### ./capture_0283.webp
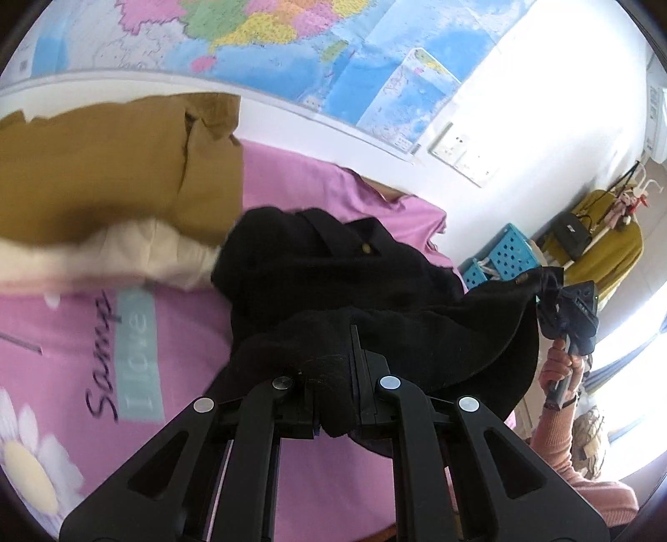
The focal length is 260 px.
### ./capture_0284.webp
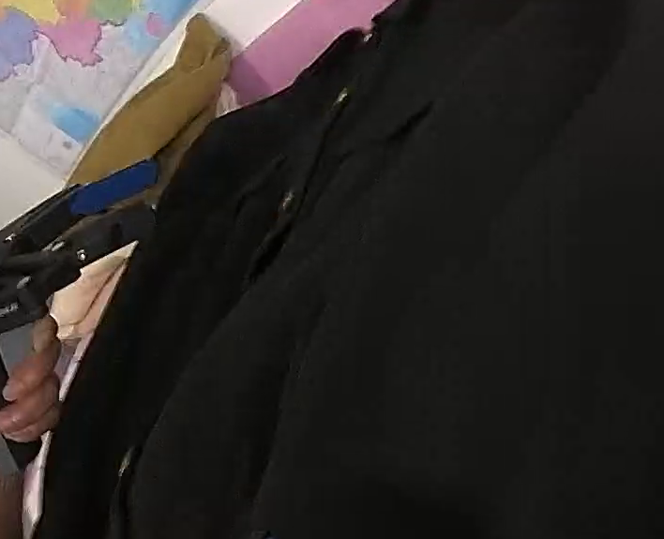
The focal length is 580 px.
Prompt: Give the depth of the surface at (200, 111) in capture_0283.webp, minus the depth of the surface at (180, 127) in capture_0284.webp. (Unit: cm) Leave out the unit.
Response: -28.8

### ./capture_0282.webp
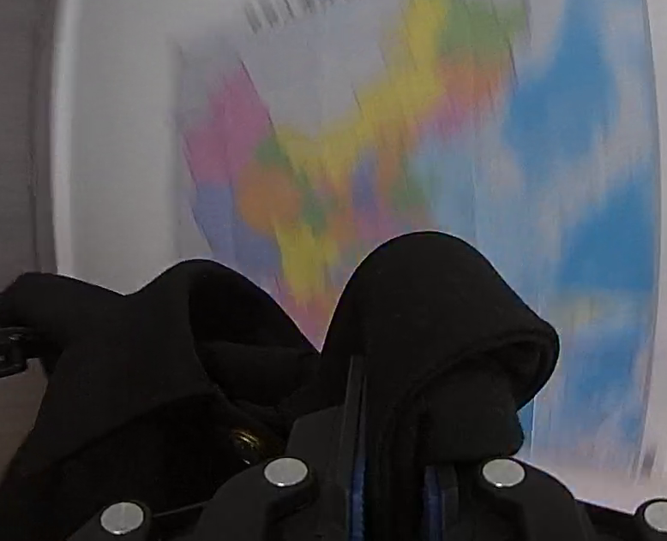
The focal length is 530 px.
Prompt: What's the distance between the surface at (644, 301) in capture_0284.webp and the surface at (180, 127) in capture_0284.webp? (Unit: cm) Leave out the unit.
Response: 51.3

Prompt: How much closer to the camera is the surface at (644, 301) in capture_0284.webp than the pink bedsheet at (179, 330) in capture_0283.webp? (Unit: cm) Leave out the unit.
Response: 12.6

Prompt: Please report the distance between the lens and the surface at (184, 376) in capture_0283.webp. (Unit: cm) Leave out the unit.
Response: 20.7

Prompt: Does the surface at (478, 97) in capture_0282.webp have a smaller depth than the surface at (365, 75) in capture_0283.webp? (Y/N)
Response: N

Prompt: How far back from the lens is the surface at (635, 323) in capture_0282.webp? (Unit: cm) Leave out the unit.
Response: 45.2

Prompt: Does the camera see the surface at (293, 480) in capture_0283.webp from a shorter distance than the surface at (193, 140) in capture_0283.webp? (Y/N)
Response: Y

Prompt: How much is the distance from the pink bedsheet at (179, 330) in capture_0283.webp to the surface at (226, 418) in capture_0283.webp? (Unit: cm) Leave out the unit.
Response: 20.7

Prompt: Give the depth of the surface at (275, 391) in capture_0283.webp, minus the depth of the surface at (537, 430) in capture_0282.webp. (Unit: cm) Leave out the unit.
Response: -47.4

